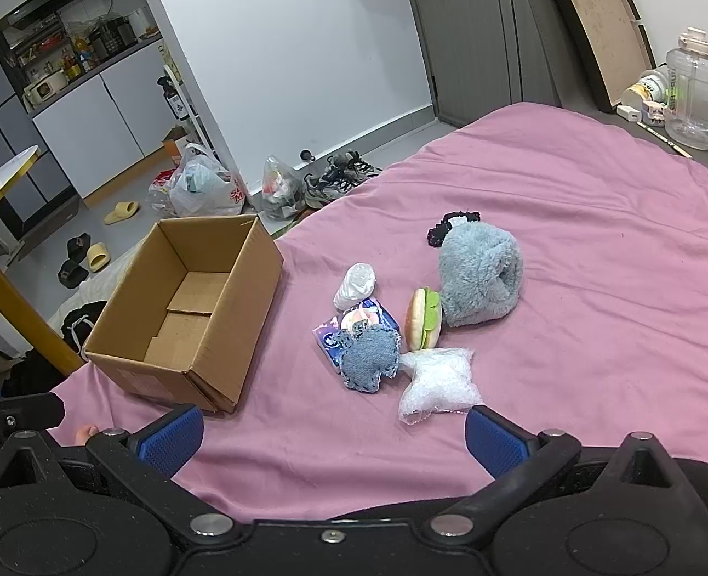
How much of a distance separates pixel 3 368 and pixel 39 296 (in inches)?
27.22

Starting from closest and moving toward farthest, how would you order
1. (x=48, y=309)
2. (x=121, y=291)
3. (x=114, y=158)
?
(x=121, y=291) < (x=48, y=309) < (x=114, y=158)

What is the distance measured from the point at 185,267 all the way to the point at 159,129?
6.942 ft

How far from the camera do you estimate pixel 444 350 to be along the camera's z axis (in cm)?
34.4

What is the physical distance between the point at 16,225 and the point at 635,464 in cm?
339.4

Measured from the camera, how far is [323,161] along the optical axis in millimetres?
1505

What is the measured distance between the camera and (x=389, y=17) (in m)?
1.364

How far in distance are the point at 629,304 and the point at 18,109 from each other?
320.9 cm

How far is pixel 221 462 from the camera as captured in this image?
0.349 meters

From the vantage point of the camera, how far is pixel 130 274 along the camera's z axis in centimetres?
43.0

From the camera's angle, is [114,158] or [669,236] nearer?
[669,236]

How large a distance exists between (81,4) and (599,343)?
10.199ft

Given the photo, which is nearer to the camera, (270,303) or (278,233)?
(270,303)

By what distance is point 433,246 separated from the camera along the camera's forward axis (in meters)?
0.467

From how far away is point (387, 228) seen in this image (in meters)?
0.511

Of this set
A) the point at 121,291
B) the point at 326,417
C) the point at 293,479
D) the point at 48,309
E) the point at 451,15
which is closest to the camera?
the point at 293,479

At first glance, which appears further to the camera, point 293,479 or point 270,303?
point 270,303

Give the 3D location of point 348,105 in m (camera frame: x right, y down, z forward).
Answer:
(-0.014, -0.718, 1.501)

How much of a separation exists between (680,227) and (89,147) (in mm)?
2642

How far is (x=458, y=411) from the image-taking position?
0.314 m

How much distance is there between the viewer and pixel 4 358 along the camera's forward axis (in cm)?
109.2

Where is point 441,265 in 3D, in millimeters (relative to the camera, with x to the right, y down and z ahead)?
(82, -22, 377)

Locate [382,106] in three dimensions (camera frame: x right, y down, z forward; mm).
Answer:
(122, -750, 1577)
